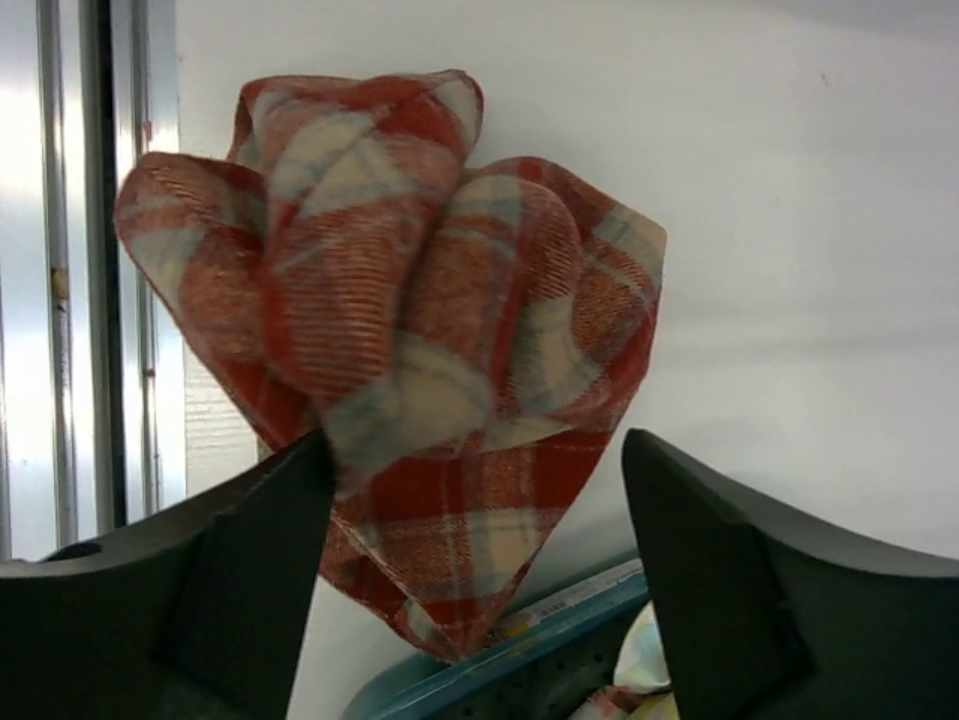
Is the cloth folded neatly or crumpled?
Crumpled
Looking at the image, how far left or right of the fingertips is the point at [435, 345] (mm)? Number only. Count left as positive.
11
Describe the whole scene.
A bunched-up plaid cloth in red, cream and grey lies on a white surface, with two dark gripper fingers reaching in from the bottom corners. Metallic rails run along the left edge. At the bottom is part of a teal container with some light-coloured and reddish items inside.
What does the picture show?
A crumpled red and cream plaid cloth lies on a white surface, between two dark gripper fingers.
